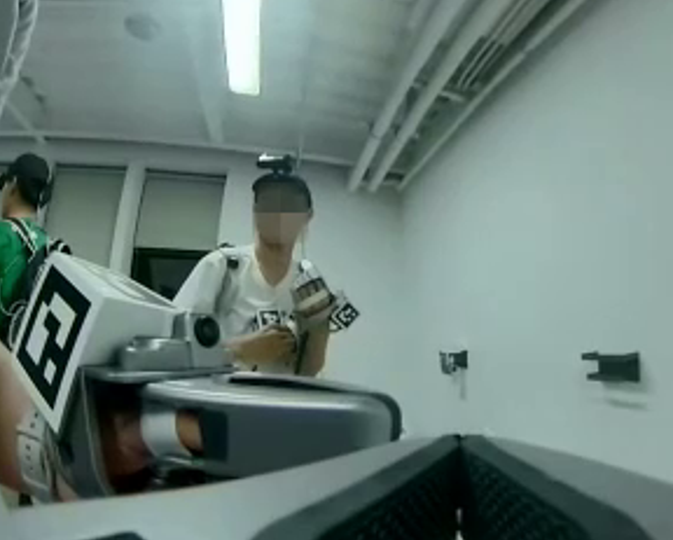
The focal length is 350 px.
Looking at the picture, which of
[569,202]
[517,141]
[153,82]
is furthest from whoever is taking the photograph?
[153,82]

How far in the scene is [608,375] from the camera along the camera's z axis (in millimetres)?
840

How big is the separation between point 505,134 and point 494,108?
22.8 centimetres

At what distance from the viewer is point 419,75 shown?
1.794m

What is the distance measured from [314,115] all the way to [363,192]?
798 mm

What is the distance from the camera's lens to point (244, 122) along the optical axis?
280.6 centimetres

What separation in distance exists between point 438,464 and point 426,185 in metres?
2.619

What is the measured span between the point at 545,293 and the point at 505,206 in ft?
1.656

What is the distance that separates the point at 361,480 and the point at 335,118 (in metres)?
2.813

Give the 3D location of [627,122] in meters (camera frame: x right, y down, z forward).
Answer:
(0.898, -0.494, 0.820)

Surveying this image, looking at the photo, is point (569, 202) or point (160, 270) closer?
point (569, 202)

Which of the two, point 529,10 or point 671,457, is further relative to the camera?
point 529,10

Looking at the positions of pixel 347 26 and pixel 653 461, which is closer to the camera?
pixel 653 461

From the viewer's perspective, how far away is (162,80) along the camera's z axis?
2362 millimetres

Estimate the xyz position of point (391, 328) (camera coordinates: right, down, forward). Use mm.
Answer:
(427, 474, 2830)

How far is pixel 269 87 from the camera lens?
238.4cm

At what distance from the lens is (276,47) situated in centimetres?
201.6

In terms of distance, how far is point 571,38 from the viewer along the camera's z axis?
42.19 inches

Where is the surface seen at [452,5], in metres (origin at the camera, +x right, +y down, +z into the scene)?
(0.400, -1.096, 1.197)

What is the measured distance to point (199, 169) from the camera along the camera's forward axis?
305.4 centimetres

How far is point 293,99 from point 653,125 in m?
2.295

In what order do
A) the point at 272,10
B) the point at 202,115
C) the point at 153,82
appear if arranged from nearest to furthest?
the point at 272,10 < the point at 153,82 < the point at 202,115

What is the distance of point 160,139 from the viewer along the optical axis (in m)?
2.976
